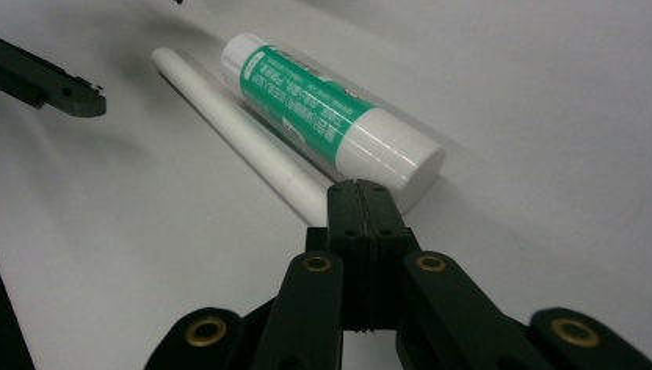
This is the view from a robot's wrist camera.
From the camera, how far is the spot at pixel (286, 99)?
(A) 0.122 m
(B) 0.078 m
A
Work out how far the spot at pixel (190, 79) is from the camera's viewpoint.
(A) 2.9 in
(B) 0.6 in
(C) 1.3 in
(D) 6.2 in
D
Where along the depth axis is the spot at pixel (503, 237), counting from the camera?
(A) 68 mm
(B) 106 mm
B
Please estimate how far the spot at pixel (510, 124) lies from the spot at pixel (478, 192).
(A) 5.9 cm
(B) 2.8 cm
B
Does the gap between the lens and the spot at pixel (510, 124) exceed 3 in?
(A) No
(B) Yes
B
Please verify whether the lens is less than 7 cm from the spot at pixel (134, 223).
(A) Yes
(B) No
B
